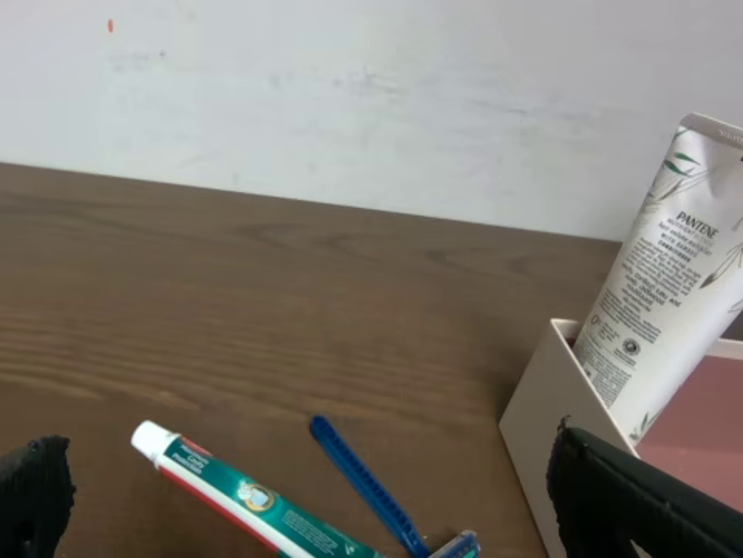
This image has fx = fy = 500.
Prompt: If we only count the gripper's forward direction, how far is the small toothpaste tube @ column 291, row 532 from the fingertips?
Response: Looks like 0.094 m.

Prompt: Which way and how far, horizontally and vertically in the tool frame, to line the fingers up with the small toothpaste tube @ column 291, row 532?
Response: It's 0.004 m to the left and 0.145 m down in the gripper's frame.

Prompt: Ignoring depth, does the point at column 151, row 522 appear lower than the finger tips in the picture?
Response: Yes.

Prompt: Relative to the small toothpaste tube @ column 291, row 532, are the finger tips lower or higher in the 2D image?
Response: In the 2D image, the finger tips appear higher than the small toothpaste tube @ column 291, row 532.

